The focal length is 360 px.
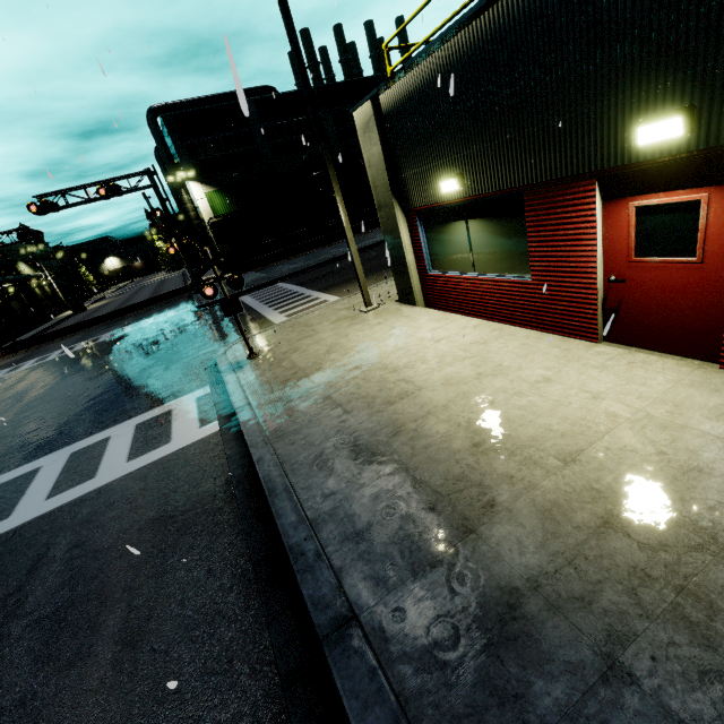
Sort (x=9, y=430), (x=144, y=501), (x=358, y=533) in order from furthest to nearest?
(x=9, y=430), (x=144, y=501), (x=358, y=533)

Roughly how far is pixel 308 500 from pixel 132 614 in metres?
2.16

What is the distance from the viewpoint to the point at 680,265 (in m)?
4.53

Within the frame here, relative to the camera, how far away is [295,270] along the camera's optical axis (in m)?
23.8

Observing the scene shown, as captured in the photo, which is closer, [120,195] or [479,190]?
[479,190]

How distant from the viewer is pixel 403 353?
7.37 metres

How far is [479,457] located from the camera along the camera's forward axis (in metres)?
4.18

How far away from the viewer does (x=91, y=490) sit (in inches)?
255

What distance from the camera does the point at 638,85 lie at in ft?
13.4

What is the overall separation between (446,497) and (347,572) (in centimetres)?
124

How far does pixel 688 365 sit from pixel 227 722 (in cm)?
612

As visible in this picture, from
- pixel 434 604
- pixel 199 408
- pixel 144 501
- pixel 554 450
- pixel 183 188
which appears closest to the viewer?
pixel 434 604

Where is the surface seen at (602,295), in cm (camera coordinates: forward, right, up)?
(556, 369, 102)

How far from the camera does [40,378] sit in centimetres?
1686

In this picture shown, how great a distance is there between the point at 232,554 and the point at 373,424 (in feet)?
7.98

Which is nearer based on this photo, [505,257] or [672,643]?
[672,643]

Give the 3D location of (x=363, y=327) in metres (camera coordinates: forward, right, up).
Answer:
(9.55, 0.04, 0.91)

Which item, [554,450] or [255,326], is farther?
[255,326]

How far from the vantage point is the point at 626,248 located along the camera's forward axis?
197 inches

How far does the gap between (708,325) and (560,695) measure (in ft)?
15.2

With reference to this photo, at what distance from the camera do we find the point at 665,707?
80.6 inches

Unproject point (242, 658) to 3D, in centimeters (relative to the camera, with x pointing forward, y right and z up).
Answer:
(318, -105, -261)

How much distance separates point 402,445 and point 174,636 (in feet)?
10.2
